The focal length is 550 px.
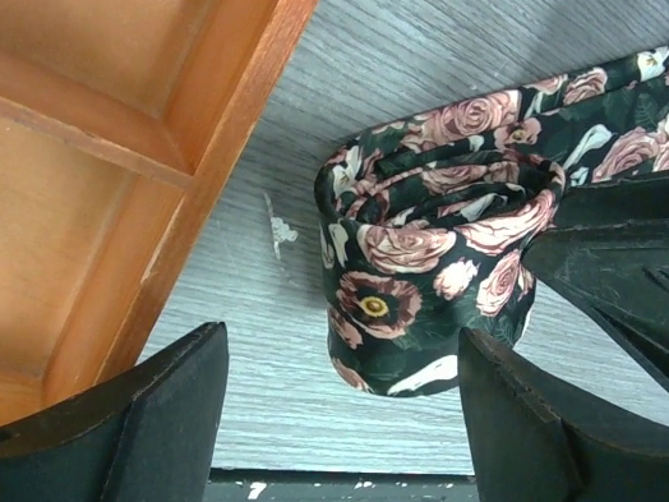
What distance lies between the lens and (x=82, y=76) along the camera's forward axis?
131 millimetres

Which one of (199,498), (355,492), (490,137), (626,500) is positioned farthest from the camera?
(355,492)

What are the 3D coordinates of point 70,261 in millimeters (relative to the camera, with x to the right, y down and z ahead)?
(-71, 3, 150)

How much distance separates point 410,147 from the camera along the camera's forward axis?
6.92 inches

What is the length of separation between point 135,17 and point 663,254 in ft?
0.47

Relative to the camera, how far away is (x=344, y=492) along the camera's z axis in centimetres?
25.1

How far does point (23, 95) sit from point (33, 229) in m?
0.06

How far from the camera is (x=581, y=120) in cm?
19.5

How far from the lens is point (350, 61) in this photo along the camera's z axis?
160 millimetres

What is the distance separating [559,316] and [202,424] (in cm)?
19.1

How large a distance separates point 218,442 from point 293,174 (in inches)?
4.21

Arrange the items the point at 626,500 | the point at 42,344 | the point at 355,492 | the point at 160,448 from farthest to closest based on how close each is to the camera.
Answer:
the point at 355,492 → the point at 42,344 → the point at 160,448 → the point at 626,500

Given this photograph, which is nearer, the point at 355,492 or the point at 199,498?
the point at 199,498

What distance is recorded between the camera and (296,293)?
18.9 centimetres

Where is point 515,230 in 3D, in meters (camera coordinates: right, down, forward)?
(0.050, -0.006, 0.152)

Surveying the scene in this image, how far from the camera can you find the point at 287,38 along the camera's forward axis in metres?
0.10

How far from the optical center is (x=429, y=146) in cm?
17.8

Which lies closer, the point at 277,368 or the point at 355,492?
the point at 277,368

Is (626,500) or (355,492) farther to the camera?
(355,492)

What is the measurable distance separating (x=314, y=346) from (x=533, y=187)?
0.10 meters

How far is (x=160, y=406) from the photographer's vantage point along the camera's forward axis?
0.10 m

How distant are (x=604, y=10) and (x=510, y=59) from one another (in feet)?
0.13

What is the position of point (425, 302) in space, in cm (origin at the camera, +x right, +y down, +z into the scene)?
(2.5, 1.4, 14.7)
